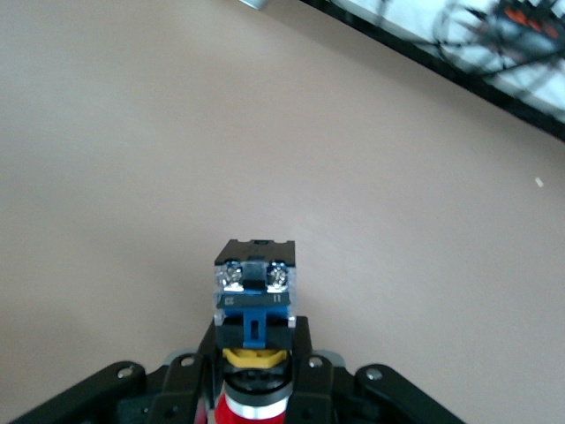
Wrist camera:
1. Tell me how far into the scene the spot at 231,144 sits, measured from the camera. (Unit: centimetres) Format: JSON
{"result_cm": 39.8}
2. Is the spot at 474,249 in excess of 20 centimetres from the lens? Format: JSON
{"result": true}
3. In this image, is the spot at 225,63 over 60 centimetres away from the camera? Format: JSON
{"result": false}
4. How far is the spot at 231,144 to the spot at 225,63 (centimetres)? Format: JSON
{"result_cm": 10.3}
5. How far away from the viewer does the spot at 71,310 sit (centimetres)? Format: JSON
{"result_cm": 37.6}
6. What is the distance between the camera and the spot at 124,96 (centimetres)? Format: JSON
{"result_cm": 40.9}
7. Please report the distance between the lens and the spot at 49,345. (Unit: centimetres) Format: JSON
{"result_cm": 37.1}
